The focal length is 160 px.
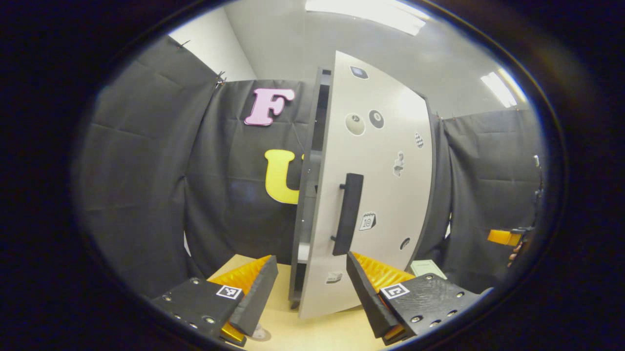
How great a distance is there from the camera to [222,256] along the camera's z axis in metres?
0.801

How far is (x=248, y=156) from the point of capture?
821 mm

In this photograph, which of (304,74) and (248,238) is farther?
(304,74)

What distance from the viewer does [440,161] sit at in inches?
32.08

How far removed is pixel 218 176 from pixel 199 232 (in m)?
0.456

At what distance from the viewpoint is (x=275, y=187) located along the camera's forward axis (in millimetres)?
820

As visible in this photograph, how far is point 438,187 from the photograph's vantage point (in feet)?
2.663

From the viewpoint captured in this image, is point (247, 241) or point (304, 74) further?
point (304, 74)

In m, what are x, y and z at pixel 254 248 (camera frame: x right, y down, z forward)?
(-0.347, 0.483, 0.804)

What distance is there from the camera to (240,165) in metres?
0.812

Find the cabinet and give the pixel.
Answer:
[307, 195]

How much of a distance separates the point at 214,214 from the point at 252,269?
2.915 feet

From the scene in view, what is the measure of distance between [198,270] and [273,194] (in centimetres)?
96.9

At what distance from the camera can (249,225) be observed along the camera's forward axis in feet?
2.634

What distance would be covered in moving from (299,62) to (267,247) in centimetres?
274.3

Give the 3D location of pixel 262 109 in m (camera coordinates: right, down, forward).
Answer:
(-0.301, -0.482, 0.842)

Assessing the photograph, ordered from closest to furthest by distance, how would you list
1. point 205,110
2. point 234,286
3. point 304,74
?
point 234,286 < point 205,110 < point 304,74

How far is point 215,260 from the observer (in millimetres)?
789
